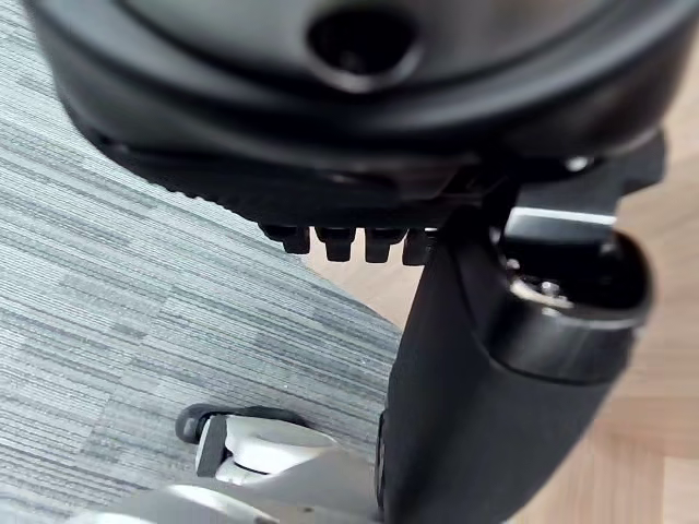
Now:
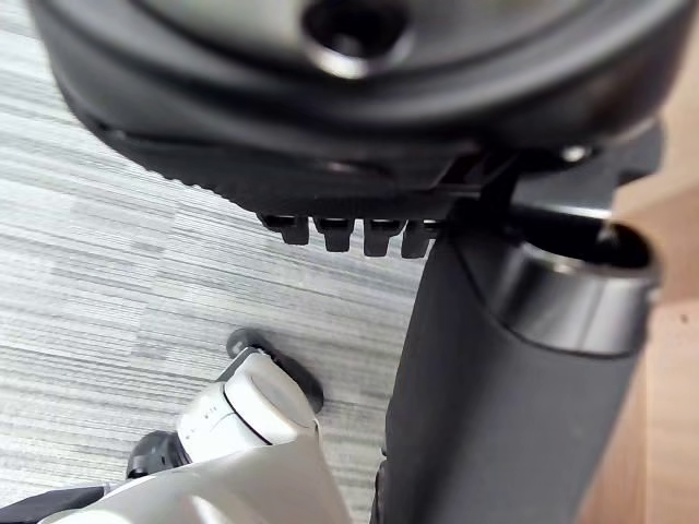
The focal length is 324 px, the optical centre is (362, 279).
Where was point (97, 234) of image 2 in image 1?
[78, 310]
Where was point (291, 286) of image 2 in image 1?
[272, 391]
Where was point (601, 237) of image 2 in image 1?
on the gripper
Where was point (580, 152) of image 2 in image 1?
moved
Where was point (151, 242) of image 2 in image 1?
[133, 326]
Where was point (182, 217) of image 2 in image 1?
[173, 303]
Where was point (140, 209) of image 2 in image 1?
[130, 289]
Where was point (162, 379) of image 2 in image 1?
[108, 485]
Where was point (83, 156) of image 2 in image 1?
[85, 226]
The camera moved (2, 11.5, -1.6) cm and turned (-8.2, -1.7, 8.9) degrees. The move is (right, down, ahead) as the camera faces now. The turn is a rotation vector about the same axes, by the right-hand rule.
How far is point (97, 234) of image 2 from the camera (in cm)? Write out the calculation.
Match in image 1: (78, 310)
Lens distortion: small
Without the rotation = (78, 310) rotated by (8.2, 1.7, -8.9) degrees = (102, 305)
Shift in y = 305 - 234 = 71 px
Pixels from centre = 305 - 279 = 26 px
Depth = (focal length * move down - pixels from centre * move ahead) / shift = (324 * 11.5 - 26 * (-1.6)) / 71 = (3726 - (-41.6)) / 71 = 3767.6 / 71 = 53.1 cm
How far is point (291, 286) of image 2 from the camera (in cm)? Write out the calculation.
Match in image 1: (272, 391)
Lens distortion: small
Without the rotation = (272, 391) rotated by (8.2, 1.7, -8.9) degrees = (300, 352)
Shift in y = 352 - 286 = 66 px
Pixels from centre = 352 - 279 = 73 px
Depth = (focal length * move down - pixels from centre * move ahead) / shift = (324 * 11.5 - 73 * (-1.6)) / 66 = (3726 - (-116.8)) / 66 = 3842.8 / 66 = 58.2 cm
